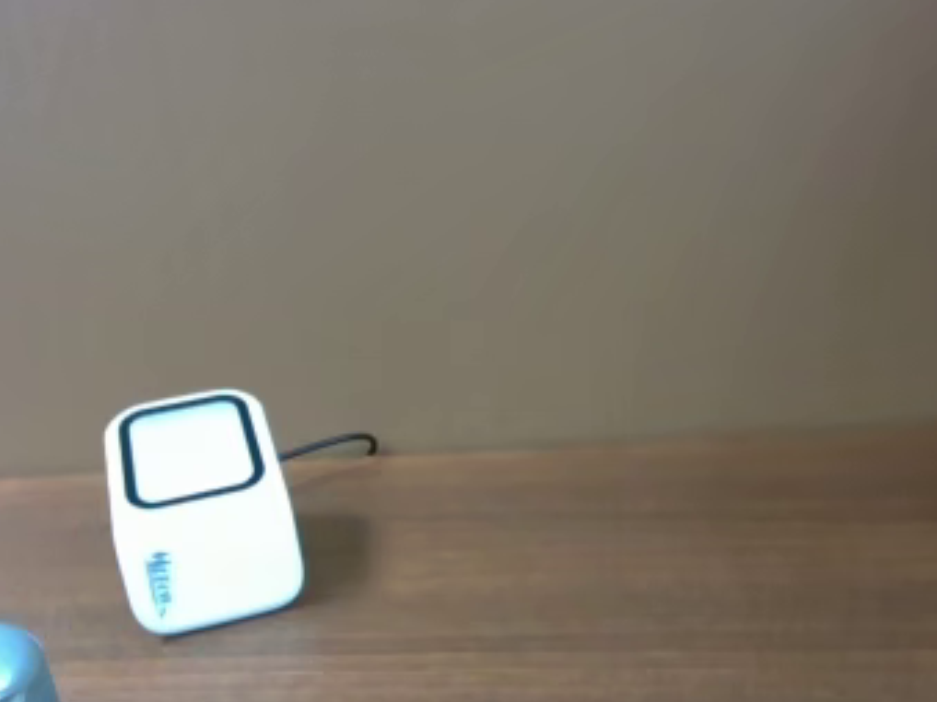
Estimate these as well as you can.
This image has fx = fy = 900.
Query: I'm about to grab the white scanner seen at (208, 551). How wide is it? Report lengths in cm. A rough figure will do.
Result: Approx. 9 cm
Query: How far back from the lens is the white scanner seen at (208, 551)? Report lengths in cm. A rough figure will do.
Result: Approx. 45 cm
